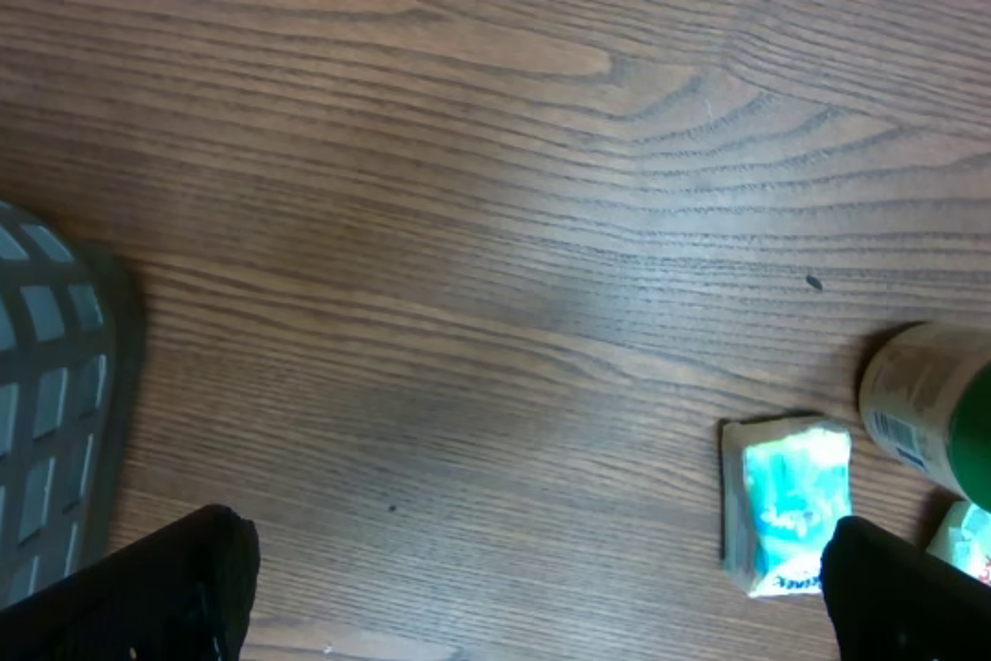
- Determine the axial distance between the fingertips and the jar @ (988, 403). A rough figure will do.
- 100 mm
